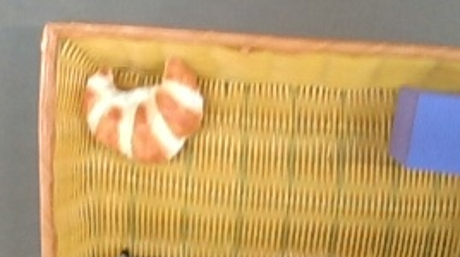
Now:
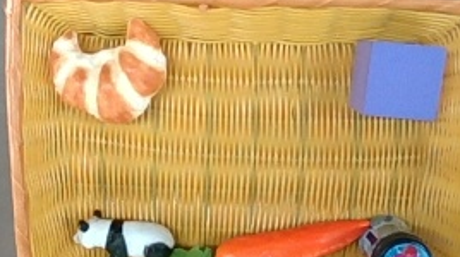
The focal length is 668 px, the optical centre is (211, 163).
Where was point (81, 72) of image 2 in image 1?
[116, 111]
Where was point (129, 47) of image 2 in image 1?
[166, 87]
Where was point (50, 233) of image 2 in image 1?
out of view
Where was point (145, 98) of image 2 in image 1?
[179, 139]
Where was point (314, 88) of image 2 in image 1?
[353, 133]
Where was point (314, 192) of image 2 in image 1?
[348, 240]
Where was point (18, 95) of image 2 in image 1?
[50, 132]
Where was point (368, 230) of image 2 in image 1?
out of view
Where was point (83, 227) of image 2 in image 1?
out of view
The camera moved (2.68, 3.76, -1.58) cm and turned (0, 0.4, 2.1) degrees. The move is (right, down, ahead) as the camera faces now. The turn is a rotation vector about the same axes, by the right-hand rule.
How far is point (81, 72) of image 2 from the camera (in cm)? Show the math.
Match in image 1: (116, 111)
Lens distortion: small
Corrected for the turn = (116, 111) rotated by (0, -0.4, -2.1) degrees = (109, 115)
Parallax in y = 115 - 72 = 43 px
Pixels from centre = 115 - 163 = -48 px
Depth = (focal length * move down - pixels from centre * move ahead) / parallax = (668 * 3.76 - (-48) * (-1.58)) / 43 = (2511.68 - 75.84) / 43 = 2435.84 / 43 = 56.6 cm
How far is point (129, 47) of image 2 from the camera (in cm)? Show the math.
Match in image 1: (166, 87)
Lens distortion: small
Corrected for the turn = (166, 87) rotated by (0, -0.4, -2.1) degrees = (159, 89)
Parallax in y = 89 - 47 = 42 px
Pixels from centre = 89 - 163 = -74 px
Depth = (focal length * move down - pixels from centre * move ahead) / parallax = (668 * 3.76 - (-74) * (-1.58)) / 42 = (2511.68 - 116.92) / 42 = 2394.76 / 42 = 57.0 cm
